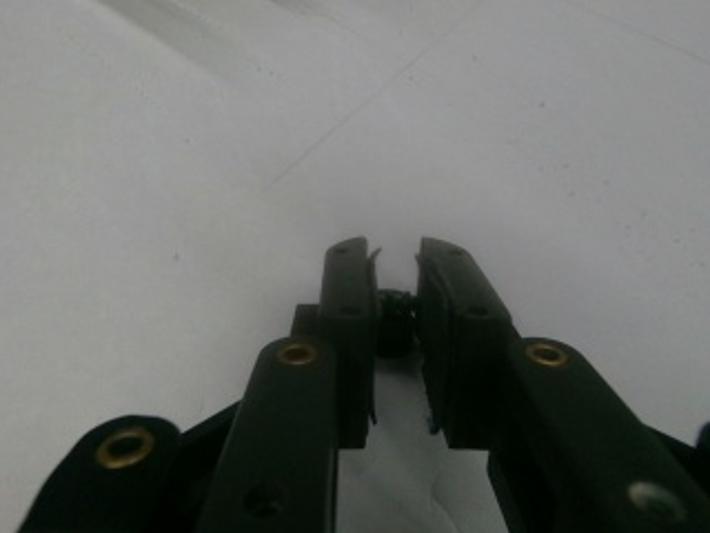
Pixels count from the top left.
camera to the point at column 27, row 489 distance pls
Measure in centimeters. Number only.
9.8

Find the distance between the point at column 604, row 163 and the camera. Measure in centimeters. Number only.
14.2

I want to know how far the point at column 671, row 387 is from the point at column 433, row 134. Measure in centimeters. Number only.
9.1

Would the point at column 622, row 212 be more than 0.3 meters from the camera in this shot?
no

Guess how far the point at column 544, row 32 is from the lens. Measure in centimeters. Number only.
17.0

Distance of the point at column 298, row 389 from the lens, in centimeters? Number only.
6.4

